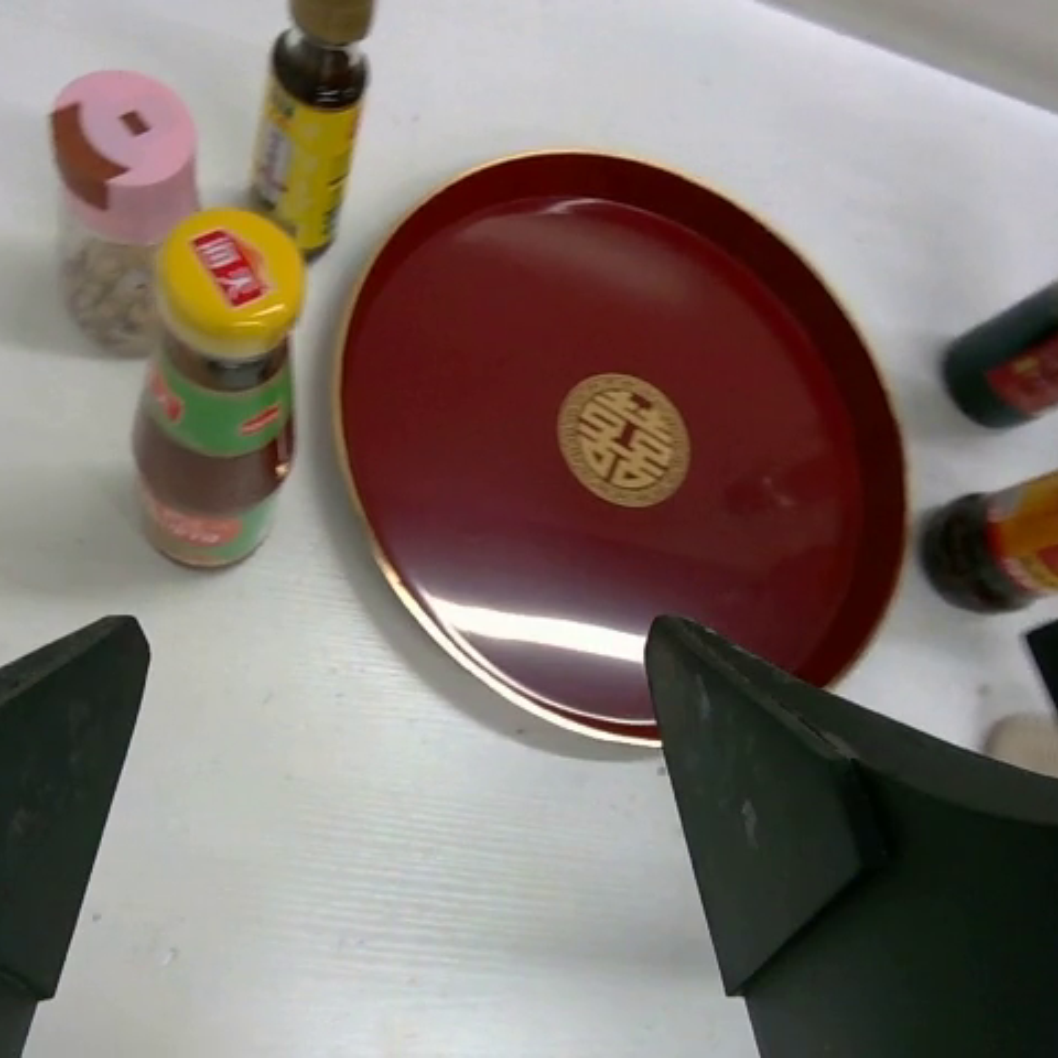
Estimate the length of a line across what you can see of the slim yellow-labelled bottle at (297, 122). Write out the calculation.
Real size ≈ 3.6 cm
Endpoints: (262, 116), (356, 132)
Apparent size = √((356 − 262)² + (132 − 116)²) = 95 px
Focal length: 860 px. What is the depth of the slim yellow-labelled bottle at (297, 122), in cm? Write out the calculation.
Distance from the camera = focal length × real size / apparent size = 860 × 3.6 / 95 = 32.6 cm
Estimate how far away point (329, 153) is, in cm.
33.8
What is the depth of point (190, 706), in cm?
34.4
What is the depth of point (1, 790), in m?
0.10
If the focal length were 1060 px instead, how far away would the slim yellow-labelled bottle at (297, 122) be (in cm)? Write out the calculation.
Distance from the camera = focal length × real size / apparent size = 1060 × 3.6 / 95 = 40.2 cm
